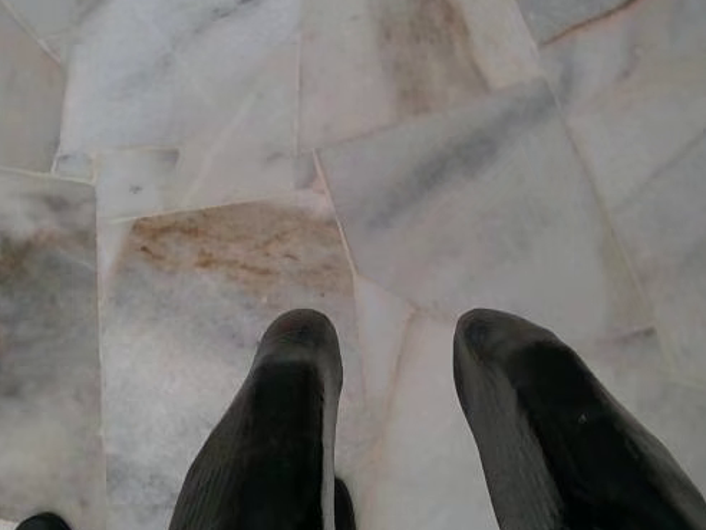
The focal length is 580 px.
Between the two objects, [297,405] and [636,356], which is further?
[636,356]

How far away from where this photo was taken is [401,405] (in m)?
0.659

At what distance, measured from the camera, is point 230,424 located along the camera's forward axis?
0.067m

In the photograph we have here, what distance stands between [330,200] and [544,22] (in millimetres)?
366

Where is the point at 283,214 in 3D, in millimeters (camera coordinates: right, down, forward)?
(-85, -61, 717)

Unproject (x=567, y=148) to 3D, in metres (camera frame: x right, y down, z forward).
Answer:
(0.265, -0.143, 0.731)

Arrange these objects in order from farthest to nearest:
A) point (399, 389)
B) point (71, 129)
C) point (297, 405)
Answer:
point (71, 129) → point (399, 389) → point (297, 405)

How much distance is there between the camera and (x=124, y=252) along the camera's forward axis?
2.338ft

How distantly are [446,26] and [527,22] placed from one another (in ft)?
0.341

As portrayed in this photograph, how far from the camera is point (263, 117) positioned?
74.7 cm

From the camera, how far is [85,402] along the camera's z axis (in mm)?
670

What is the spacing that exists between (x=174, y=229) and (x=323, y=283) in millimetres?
199

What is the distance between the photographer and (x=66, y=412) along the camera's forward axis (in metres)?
0.668

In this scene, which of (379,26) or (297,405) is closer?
(297,405)

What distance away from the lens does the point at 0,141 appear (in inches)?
29.63

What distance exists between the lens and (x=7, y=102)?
30.13 inches

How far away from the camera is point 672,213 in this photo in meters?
0.714

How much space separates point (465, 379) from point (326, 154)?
0.656 metres

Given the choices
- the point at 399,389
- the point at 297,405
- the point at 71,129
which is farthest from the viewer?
the point at 71,129

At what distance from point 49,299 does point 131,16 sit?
0.394 metres

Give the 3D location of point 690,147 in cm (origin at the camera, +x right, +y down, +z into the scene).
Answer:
(42.1, -14.6, 74.0)

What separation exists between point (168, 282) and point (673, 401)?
23.86 inches
